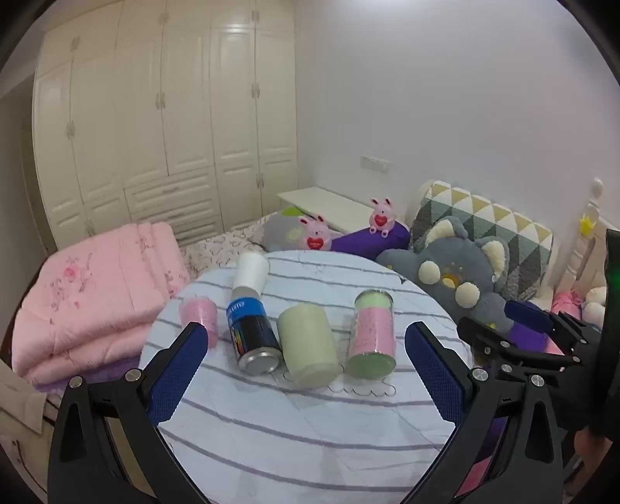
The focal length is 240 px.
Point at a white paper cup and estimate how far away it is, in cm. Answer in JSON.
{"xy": [252, 264], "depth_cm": 45.1}
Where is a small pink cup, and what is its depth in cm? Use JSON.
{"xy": [201, 310], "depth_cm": 34.6}
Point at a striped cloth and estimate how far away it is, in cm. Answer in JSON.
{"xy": [252, 440], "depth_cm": 22.0}
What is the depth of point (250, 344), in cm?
29.3
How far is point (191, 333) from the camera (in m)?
0.094
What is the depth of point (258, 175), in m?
2.033
